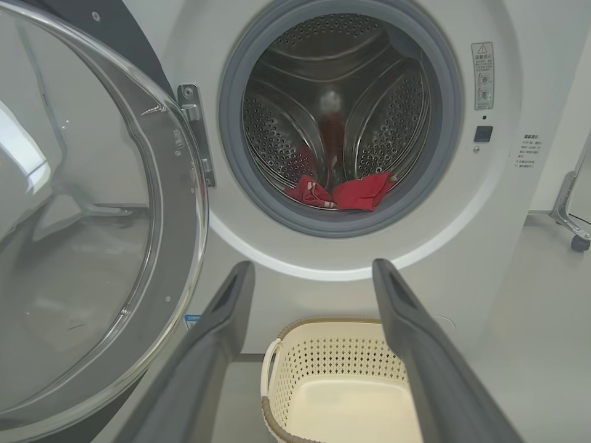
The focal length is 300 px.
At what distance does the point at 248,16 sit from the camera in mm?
359

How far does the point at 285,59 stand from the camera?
16.87 inches

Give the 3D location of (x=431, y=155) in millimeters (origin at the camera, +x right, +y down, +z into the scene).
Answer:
(190, -92, 413)

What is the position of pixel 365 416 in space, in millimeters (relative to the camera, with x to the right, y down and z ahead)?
(118, 329, 480)

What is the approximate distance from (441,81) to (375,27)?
11.1 centimetres

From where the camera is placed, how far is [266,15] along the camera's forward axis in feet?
1.182

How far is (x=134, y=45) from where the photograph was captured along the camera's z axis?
0.979ft

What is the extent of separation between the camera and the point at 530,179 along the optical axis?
0.402 meters

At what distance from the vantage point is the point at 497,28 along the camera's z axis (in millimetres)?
339

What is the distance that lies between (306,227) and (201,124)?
21.5cm

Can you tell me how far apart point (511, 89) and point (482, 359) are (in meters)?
0.563

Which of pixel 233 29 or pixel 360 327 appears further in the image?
pixel 360 327

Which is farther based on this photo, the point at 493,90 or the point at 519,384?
the point at 519,384

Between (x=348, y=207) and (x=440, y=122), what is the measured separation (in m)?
0.173

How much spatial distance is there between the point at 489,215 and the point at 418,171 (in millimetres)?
128

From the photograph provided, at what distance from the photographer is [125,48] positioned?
0.954ft

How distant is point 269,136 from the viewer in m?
0.481

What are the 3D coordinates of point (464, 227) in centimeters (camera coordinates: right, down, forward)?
(26.0, 1.0, 44.7)

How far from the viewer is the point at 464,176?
16.61 inches

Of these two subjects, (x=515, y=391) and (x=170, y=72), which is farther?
(x=515, y=391)

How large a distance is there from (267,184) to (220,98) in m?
0.134
